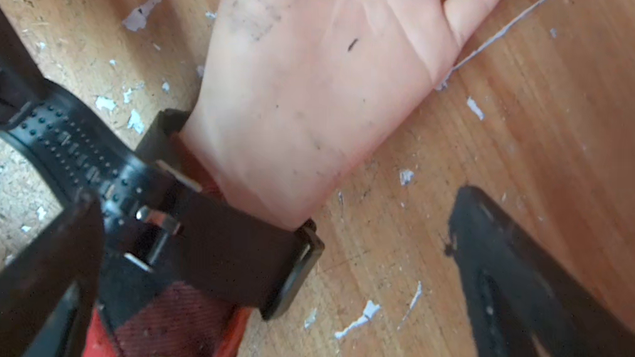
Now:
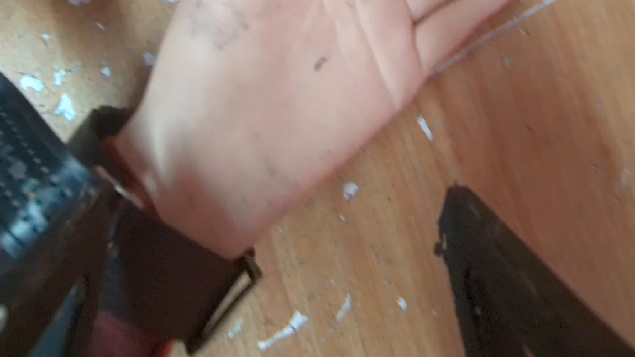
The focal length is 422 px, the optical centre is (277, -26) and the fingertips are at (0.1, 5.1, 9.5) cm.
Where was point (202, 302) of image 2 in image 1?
[271, 270]
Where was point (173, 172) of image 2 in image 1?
[228, 155]
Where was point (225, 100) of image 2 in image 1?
[267, 85]
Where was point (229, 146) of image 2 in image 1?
[276, 126]
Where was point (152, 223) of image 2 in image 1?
[211, 204]
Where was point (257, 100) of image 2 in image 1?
[297, 82]
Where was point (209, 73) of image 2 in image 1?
[250, 62]
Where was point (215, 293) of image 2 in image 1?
[283, 261]
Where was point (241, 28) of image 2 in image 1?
[274, 20]
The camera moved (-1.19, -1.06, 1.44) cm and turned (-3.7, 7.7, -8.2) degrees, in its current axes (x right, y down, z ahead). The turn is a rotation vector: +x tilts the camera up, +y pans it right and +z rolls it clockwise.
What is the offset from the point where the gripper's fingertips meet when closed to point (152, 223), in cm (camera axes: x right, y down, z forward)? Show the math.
In image 1: (211, 204)
Lens distortion: small
With the camera's turn undone = (211, 204) rotated by (3.7, -7.7, 8.2) degrees = (124, 162)
Disparity in y = 162 - 223 = -61 px
Pixels from centre = 162 - (-26) = 188 px
Depth = (focal length * move down - pixels from centre * move ahead) / disparity = (422 * (-1.06) - 188 * 1.44) / (-61) = (-447.32 - 270.72) / (-61) = -718.04 / (-61) = 11.8 cm
Right of the camera ≈ -3.5 cm
Down from the camera ≈ 6.5 cm
From the fingertips = (right, down, depth) - fingertips = (-3.5, 6.5, 11.8) - (0.1, 5.1, 9.5) = (-3.6, 1.4, 2.3) cm
Between the fingers? no
